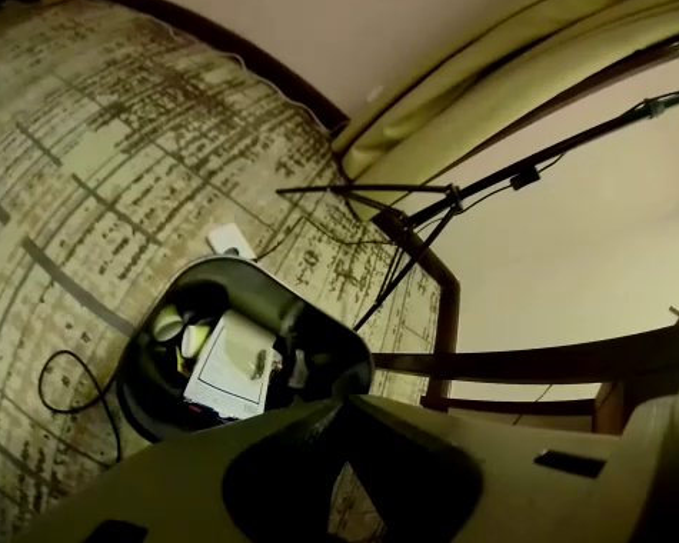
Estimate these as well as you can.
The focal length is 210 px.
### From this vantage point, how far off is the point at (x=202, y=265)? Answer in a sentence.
The camera sees the point at (x=202, y=265) at a depth of 20.1 cm.

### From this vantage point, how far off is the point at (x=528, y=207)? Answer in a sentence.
The camera sees the point at (x=528, y=207) at a depth of 61.4 cm.

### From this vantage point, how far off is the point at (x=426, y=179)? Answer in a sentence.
The camera sees the point at (x=426, y=179) at a depth of 59.6 cm.

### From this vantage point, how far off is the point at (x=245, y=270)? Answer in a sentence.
The camera sees the point at (x=245, y=270) at a depth of 23.5 cm.

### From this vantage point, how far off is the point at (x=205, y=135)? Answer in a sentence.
The camera sees the point at (x=205, y=135) at a depth of 53.6 cm.

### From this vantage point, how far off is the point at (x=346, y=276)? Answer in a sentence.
The camera sees the point at (x=346, y=276) at a depth of 70.7 cm.

